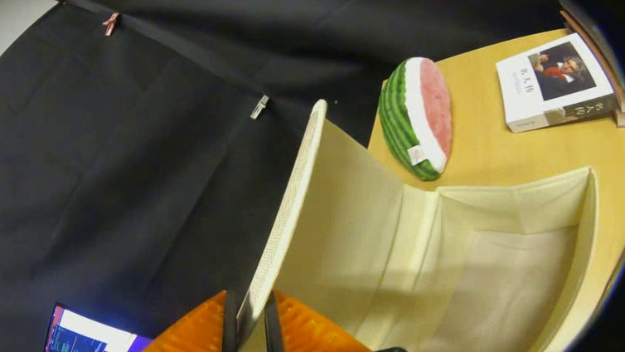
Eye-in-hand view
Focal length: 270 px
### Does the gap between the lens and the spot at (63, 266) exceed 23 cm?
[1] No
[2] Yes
[2]

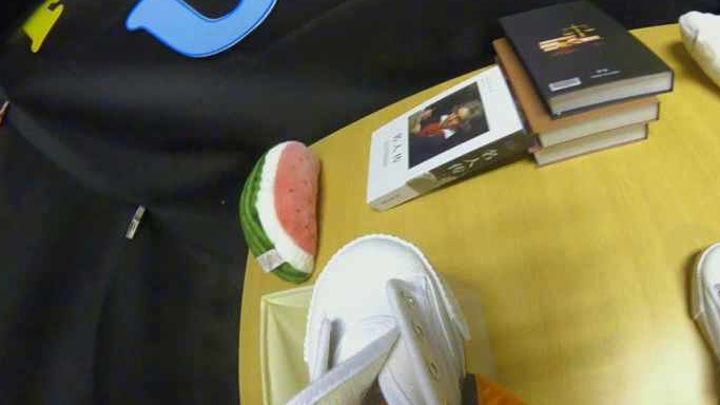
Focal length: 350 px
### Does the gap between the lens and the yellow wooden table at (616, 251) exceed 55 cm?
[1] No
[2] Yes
[1]

